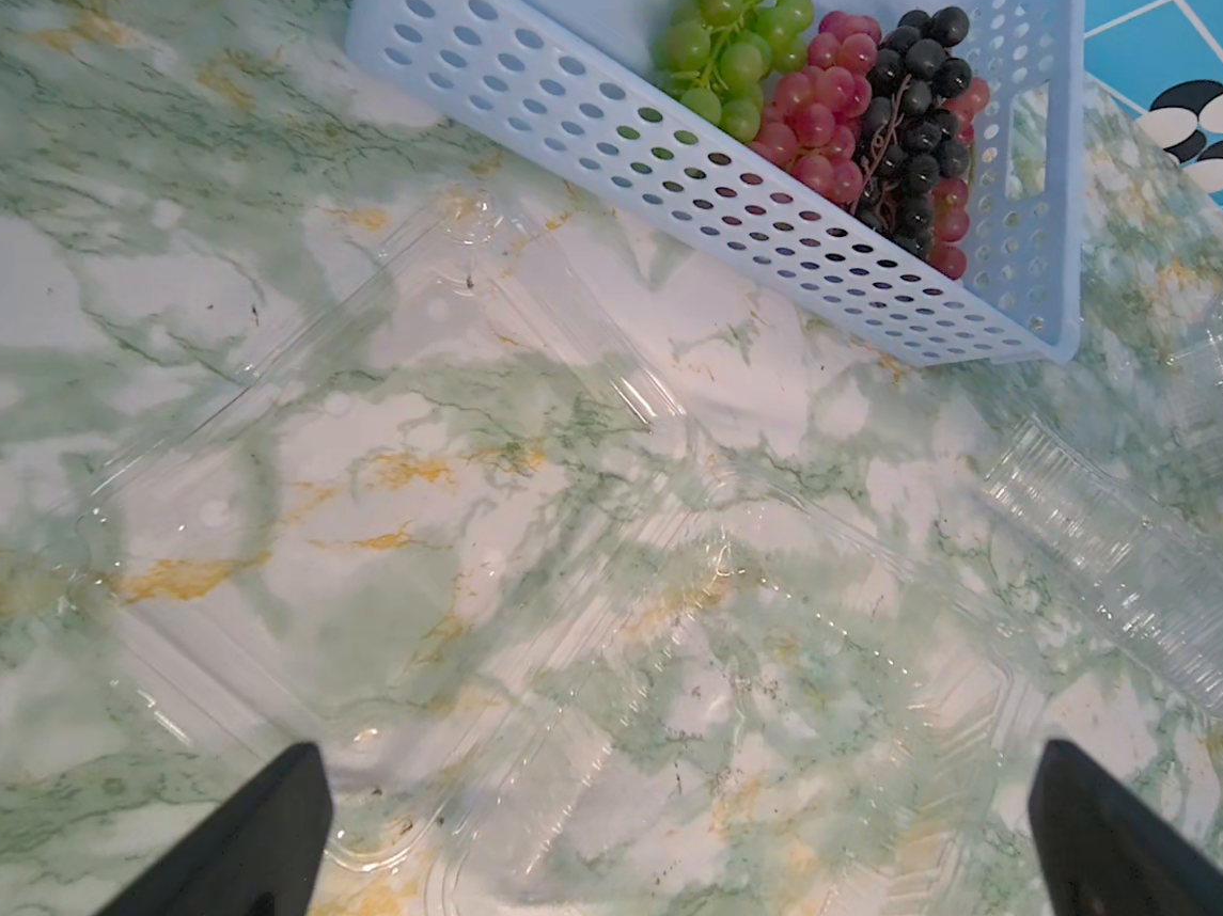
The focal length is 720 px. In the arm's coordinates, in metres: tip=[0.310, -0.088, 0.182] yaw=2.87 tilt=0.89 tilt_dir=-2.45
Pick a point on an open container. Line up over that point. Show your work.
Open container: pixel (452, 480)
Spot straight below the gripper: (359, 645)
Error right in the picture ≈ 0.026 m
Error up in the picture ≈ 0.051 m
Picture right, in the arm's axes = (cos(yaw), sin(yaw)) = (cos(2.87), sin(2.87)) = (-0.963, 0.268)
Picture up, in the arm's axes = (-sin(yaw), cos(yaw)) = (-0.268, -0.963)
Move = error right × picture right + error up × picture up = 0.026 × (-0.963, 0.268) + 0.051 × (-0.268, -0.963) = (-0.039, -0.042) m
New position = tip + move = (0.310, -0.088) + (-0.039, -0.042) = (0.271, -0.130) m
Distance to move = √((-0.039)² + (-0.042)²) = 0.057 m
Lined up before moving (within 0.02 m)? 0.057 ≥ 0.02, so no
